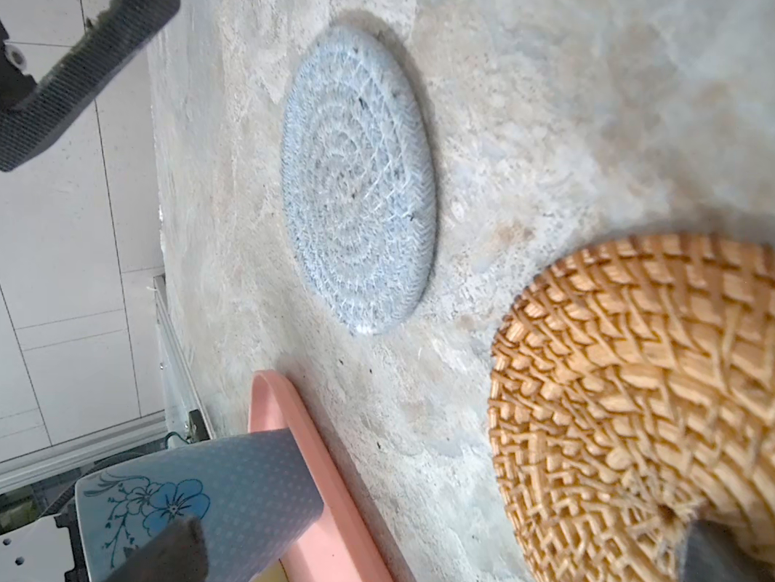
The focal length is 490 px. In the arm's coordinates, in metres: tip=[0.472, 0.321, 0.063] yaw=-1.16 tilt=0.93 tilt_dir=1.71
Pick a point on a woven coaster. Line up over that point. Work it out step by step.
Woven coaster: pixel (355, 153)
Going straight down, the gripper lands at: (558, 463)
Error right in the image ≈ -0.091 m
Error up in the image ≈ 0.067 m
Image right, in the arm's axes = (cos(yaw), sin(yaw)) = (cos(-1.16), sin(-1.16)) = (0.399, -0.917)
Image up, in the arm's axes = (-sin(yaw), cos(yaw)) = (0.917, 0.399)
Move = error right * image right + error up * image up = -0.091 * (0.399, -0.917) + 0.067 * (0.917, 0.399) = (0.025, 0.110) m
Goal = tip + move = (0.472, 0.321) + (0.025, 0.110) = (0.497, 0.431) m
Distance to move = sqrt(0.025^2 + 0.110^2) = 0.113 m
Lined up already (within 0.02 m)? 0.113 >= 0.02, so no
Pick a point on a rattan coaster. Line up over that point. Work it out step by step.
Rattan coaster: pixel (713, 383)
Going straight down, the gripper lands at: (558, 463)
Error right in the image ≈ 0.031 m
Error up in the image ≈ 0.032 m
Image right, in the arm's axes = (cos(yaw), sin(yaw)) = (cos(-1.16), sin(-1.16)) = (0.399, -0.917)
Image up, in the arm's axes = (-sin(yaw), cos(yaw)) = (0.917, 0.399)
Move = error right * image right + error up * image up = 0.031 * (0.399, -0.917) + 0.032 * (0.917, 0.399) = (0.042, -0.016) m
Goal = tip + move = (0.472, 0.321) + (0.042, -0.016) = (0.514, 0.305) m
Distance to move = sqrt(0.042^2 + (-0.016)^2) = 0.045 m
Lined up already (within 0.02 m)? 0.045 >= 0.02, so no
